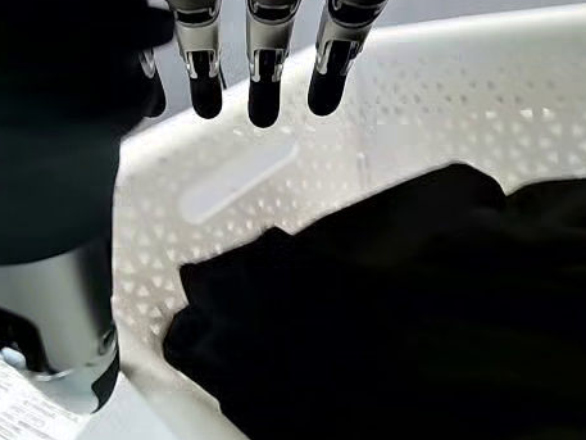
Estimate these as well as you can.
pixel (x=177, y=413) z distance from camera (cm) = 13.0
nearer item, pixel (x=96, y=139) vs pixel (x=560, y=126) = pixel (x=96, y=139)
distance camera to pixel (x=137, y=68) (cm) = 6.4
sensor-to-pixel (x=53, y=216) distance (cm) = 6.2
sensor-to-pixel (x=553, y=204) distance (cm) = 22.4
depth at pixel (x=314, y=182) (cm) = 35.5
